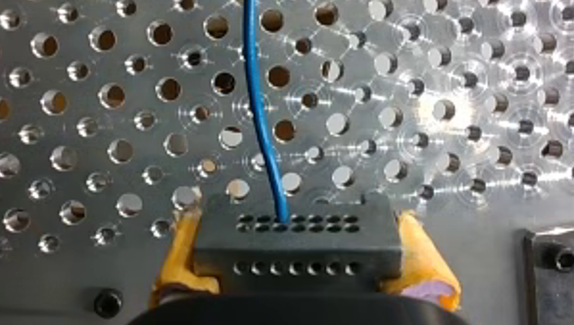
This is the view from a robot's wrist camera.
Q1. Is the point at 146,37 more than 0.1 meters from where the picture was taken? Reply YES or NO.
A1. YES.

Q2. Depth reading at the point at 102,141 (metres)? A rough figure will do. Reply in plain English.
A2. It's roughly 0.21 meters from the lens.

Q3. how far away is the point at 473,174 from the camera in this shot
Answer in metres. A rough figure will do. Reply in plain English.
A3. Close to 0.22 meters.

Q4. From the camera, how far is the point at 573,164 (metres)? A rough figure will do. Reply in plain English.
A4. The depth is 0.22 meters.

Q5. How far off is the point at 110,274 from whoever took this picture (metres)? A rough figure will do. Reply in plain English.
A5. That's 0.21 meters.

Q6. Tell me the distance from the camera to the point at 227,281. Answer in metres. A rough figure will do. Reply in plain English.
A6. That's 0.12 meters.

